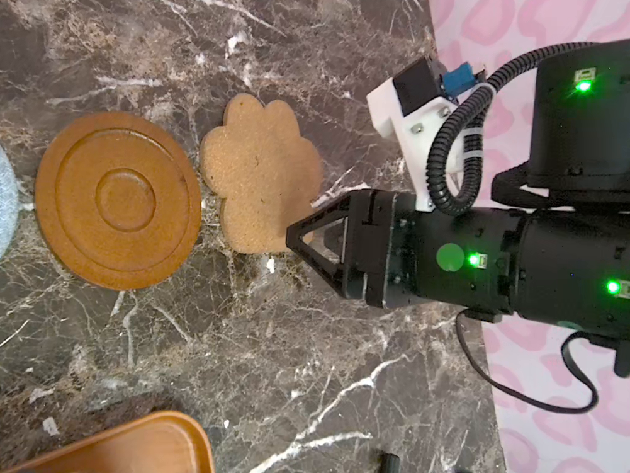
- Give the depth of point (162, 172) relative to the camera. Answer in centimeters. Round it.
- 28 centimeters.
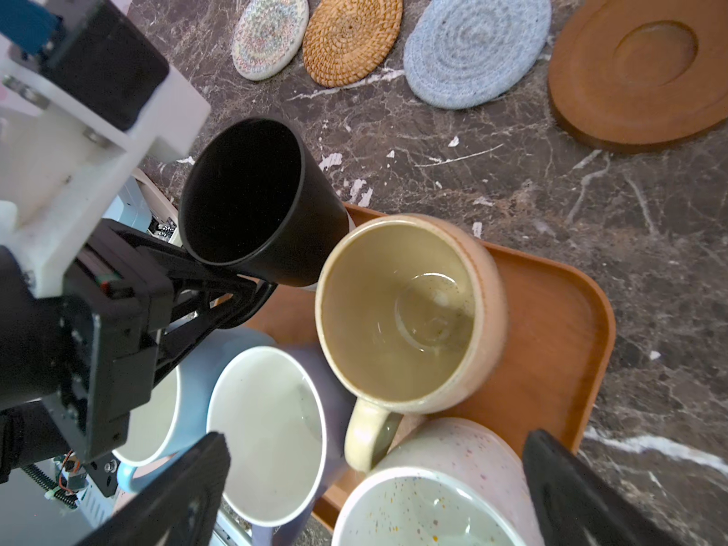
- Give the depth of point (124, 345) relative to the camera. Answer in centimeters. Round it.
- 11 centimeters.
